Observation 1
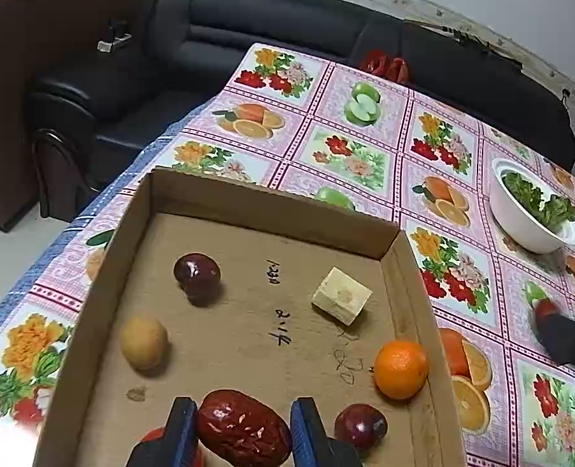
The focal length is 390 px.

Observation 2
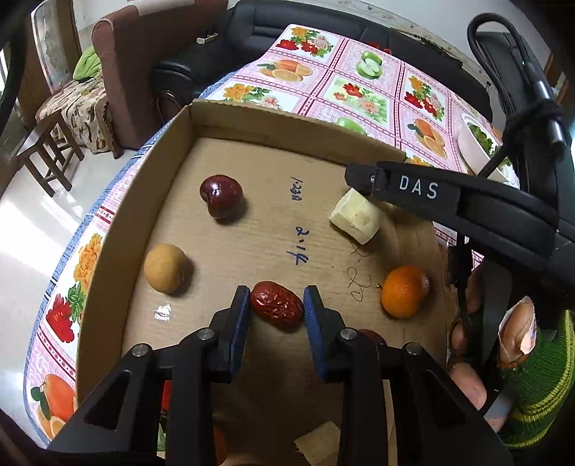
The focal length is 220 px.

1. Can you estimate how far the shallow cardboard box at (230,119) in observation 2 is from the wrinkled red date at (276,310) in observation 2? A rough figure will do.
around 6 in
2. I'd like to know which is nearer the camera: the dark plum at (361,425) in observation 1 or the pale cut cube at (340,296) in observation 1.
the dark plum
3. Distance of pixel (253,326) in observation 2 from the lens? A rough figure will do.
around 5 in
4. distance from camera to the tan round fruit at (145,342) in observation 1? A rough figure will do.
around 7 in
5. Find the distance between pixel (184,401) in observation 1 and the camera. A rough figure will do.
around 4 in
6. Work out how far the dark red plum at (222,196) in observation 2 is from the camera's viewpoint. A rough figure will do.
around 5 in
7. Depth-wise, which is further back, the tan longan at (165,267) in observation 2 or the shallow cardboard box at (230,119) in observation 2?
the shallow cardboard box
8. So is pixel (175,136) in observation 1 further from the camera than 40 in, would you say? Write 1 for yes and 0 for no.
0
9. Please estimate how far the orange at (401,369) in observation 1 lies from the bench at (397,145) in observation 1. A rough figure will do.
around 14 in
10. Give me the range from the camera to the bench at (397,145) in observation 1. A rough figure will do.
around 20 in
